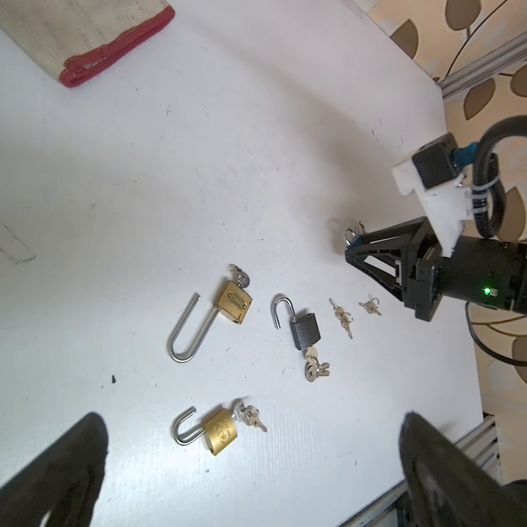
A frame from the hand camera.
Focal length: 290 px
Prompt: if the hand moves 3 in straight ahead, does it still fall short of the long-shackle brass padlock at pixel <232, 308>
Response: Yes.

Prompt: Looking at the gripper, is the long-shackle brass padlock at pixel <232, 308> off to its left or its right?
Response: Left.

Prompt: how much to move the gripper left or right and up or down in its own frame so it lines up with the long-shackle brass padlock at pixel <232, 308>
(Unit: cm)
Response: Left 1.7 cm; down 6.5 cm.

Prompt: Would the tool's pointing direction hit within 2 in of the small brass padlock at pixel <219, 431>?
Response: No.

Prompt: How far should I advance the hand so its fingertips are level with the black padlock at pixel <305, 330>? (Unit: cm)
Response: 19.0 cm.

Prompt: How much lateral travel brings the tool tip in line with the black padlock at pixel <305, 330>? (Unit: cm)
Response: Right 5.7 cm.

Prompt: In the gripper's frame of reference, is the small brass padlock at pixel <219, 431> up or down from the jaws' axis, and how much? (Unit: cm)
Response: Down 13.7 cm.

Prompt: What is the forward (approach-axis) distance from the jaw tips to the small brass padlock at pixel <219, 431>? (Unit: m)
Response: 0.098 m.

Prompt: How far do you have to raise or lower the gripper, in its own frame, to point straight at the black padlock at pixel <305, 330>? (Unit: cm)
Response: Down 11.4 cm.

